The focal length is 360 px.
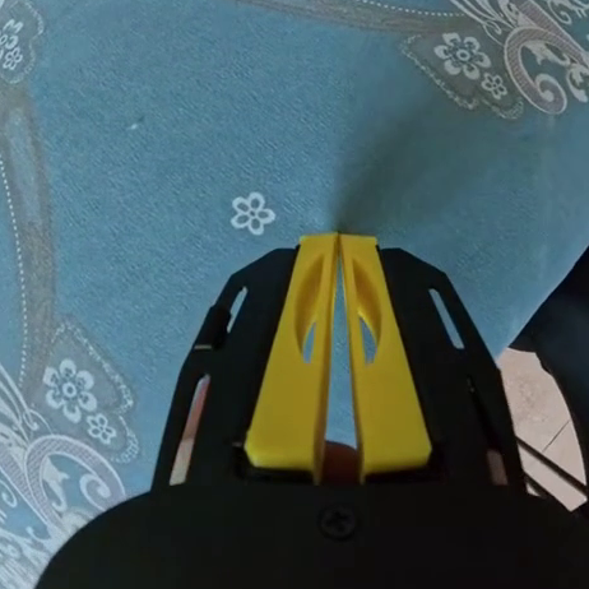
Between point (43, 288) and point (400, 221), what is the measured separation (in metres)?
0.31

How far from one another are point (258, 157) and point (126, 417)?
9.56 inches

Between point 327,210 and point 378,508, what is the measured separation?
0.800 feet

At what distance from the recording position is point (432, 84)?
269 millimetres

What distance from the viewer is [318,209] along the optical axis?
274 mm

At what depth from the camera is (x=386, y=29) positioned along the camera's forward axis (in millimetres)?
264

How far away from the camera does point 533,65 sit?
26.9 centimetres

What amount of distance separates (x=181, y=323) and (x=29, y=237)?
0.534 feet

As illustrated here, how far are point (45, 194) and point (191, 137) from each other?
0.471 feet

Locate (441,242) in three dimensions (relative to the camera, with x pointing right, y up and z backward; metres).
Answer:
(0.122, 0.042, -0.279)

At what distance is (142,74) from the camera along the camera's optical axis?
0.26 m

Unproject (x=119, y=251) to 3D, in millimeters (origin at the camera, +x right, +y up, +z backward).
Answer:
(-143, 31, -273)

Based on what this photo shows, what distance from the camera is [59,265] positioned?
27.4cm

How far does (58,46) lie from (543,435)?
1.90 m

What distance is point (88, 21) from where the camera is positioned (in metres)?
0.25

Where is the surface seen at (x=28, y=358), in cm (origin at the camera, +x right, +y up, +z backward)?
(-24.5, -6.5, -28.1)

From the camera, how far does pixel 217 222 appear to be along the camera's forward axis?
27.3 cm

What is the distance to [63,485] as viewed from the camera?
11.45 inches
